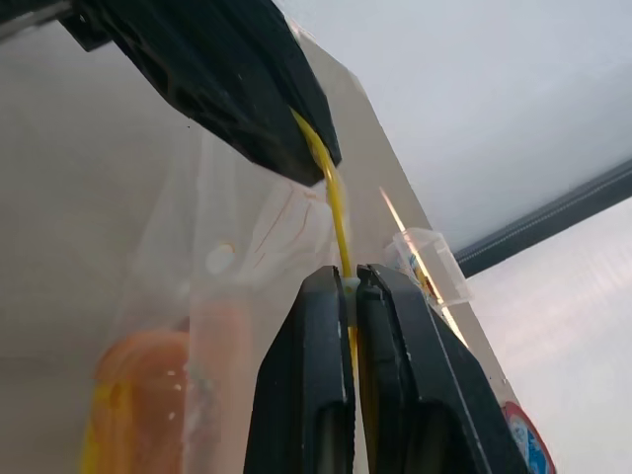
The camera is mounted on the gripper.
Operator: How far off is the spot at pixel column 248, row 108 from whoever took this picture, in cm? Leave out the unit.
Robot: 9.1
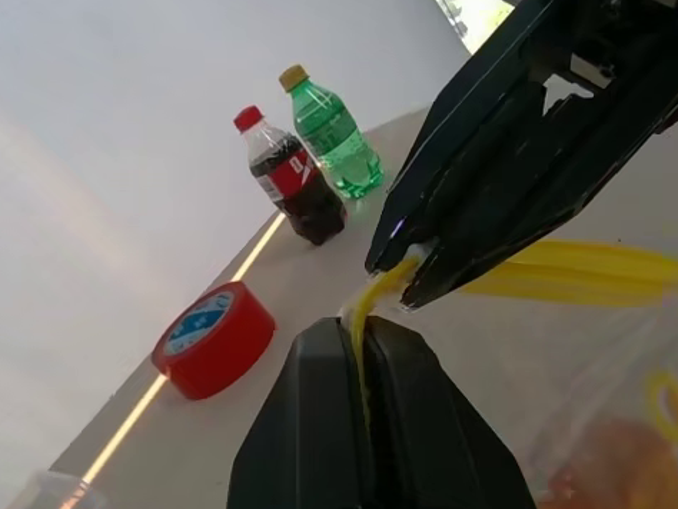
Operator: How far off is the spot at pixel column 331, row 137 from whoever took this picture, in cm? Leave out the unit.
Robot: 64.8
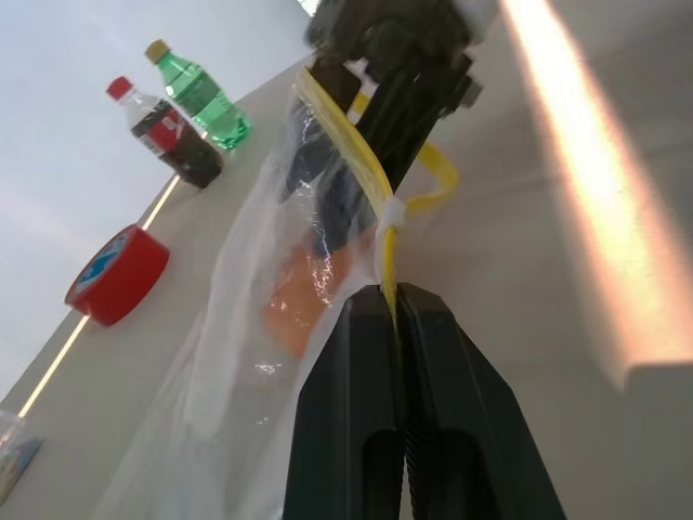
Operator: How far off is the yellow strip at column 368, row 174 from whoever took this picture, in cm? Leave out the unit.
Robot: 13.2
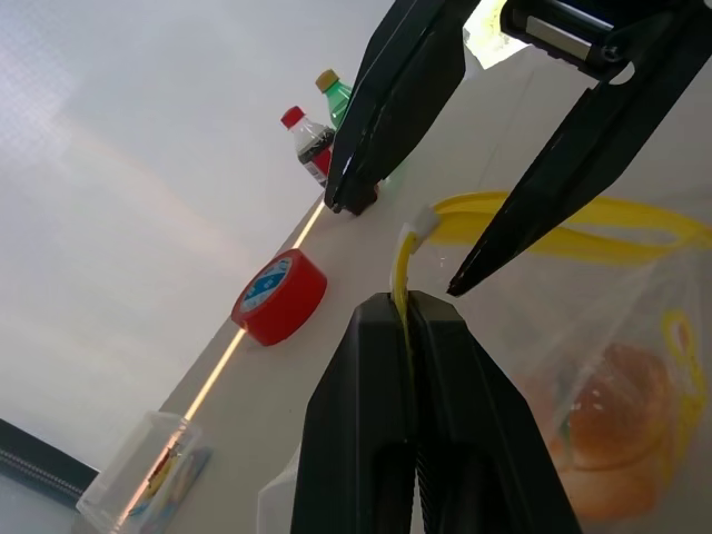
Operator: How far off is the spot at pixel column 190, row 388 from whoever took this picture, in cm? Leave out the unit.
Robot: 60.5
